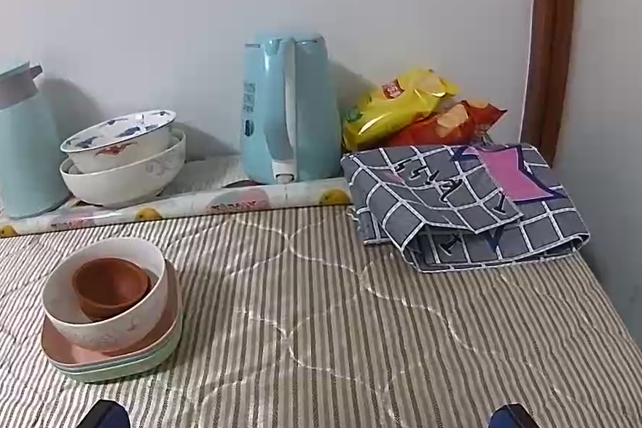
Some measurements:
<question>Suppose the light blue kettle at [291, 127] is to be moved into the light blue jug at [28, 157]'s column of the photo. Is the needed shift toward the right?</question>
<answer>no</answer>
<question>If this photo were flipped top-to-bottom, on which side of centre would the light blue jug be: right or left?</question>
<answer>left</answer>
